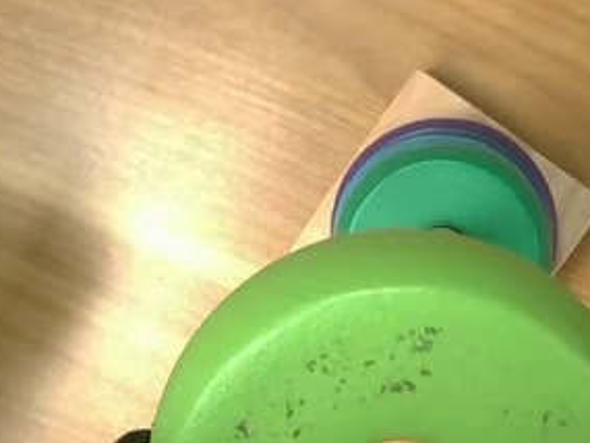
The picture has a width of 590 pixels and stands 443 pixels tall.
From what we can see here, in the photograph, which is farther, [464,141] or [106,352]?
[106,352]

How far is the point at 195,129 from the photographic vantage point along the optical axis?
321 mm

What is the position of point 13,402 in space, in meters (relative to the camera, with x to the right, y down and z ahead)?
(-0.113, 0.073, 0.347)

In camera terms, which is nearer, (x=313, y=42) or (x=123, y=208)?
(x=313, y=42)

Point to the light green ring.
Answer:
(400, 334)

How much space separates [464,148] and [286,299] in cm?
14.9

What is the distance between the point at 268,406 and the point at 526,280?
28 mm

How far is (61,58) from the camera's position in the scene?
12.97 inches

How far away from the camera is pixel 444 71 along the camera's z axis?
0.984ft

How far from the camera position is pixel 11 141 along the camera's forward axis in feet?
1.10

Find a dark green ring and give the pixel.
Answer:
(448, 189)

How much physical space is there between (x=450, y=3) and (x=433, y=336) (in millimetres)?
245

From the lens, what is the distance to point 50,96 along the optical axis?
1.088ft

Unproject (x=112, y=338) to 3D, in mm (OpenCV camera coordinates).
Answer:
(-71, 46, 336)

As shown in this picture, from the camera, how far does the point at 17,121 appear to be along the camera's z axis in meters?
0.34

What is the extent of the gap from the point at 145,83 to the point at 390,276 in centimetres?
26.1

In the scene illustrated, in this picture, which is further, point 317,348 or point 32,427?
point 32,427

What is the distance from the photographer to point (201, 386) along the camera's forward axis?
0.266 ft

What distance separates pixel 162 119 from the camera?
12.73 inches
